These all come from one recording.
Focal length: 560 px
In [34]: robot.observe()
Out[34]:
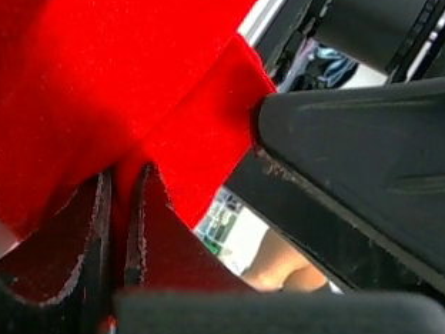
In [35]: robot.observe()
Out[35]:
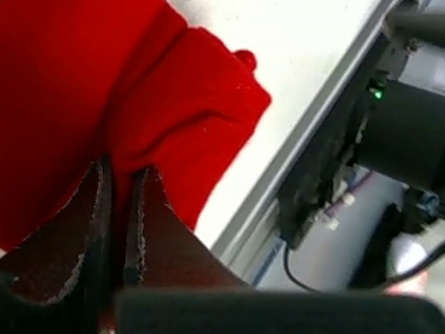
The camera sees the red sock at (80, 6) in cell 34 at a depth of 3.3 in.
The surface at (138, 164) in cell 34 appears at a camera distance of 5.4 in.
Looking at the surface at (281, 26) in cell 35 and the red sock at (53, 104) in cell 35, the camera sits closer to the red sock at (53, 104) in cell 35.
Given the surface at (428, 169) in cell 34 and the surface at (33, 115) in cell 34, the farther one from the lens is the surface at (428, 169) in cell 34.
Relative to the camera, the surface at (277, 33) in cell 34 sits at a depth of 12.1 in.
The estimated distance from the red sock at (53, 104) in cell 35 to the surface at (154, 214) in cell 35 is 1.5 in.
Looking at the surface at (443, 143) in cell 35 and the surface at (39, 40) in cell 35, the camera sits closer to the surface at (39, 40) in cell 35.
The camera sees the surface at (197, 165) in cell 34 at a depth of 6.1 in.
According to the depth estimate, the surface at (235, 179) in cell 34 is 7.7 in from the camera.
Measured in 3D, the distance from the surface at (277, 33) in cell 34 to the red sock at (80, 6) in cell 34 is 9.2 in.
